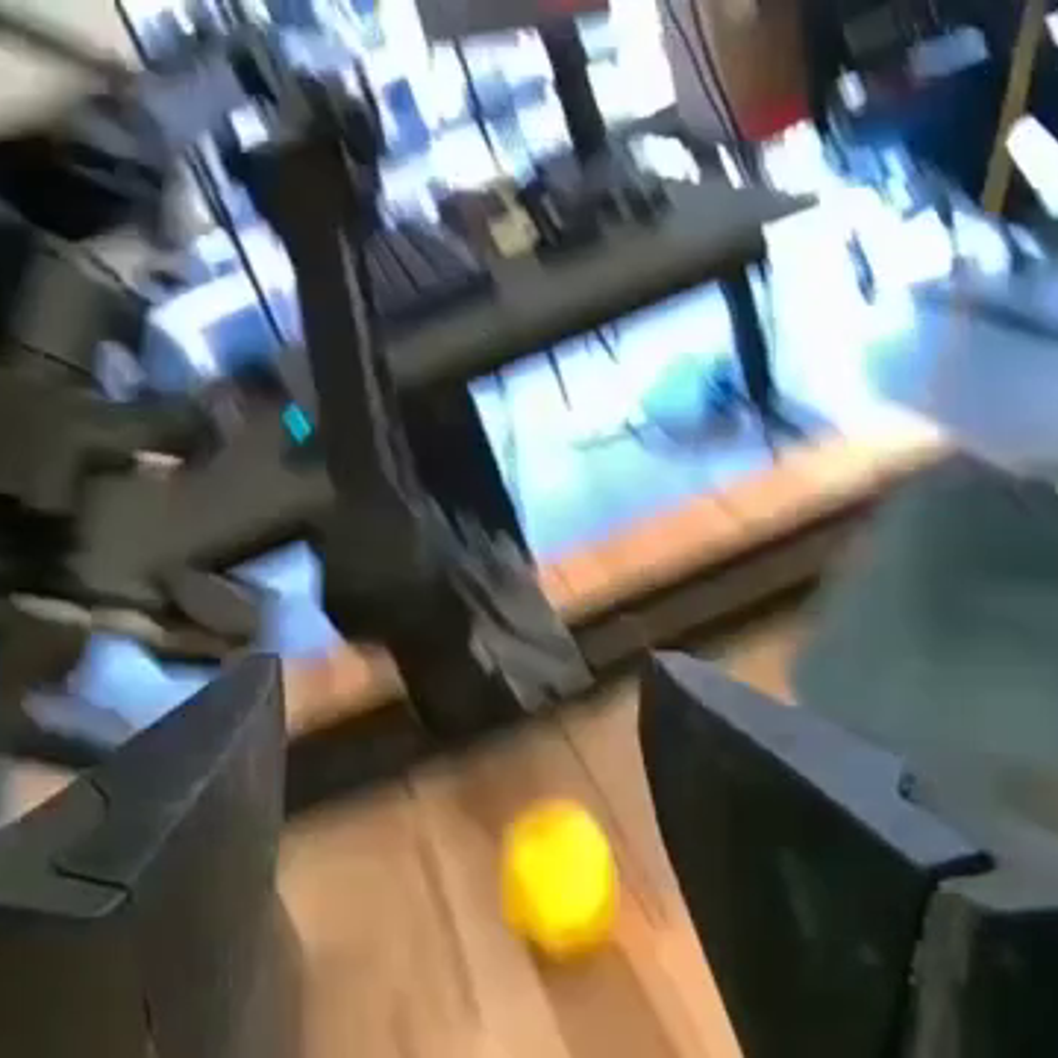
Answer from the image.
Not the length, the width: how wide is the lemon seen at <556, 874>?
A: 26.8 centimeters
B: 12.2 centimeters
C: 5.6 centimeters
C
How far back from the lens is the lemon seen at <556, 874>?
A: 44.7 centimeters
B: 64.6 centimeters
A
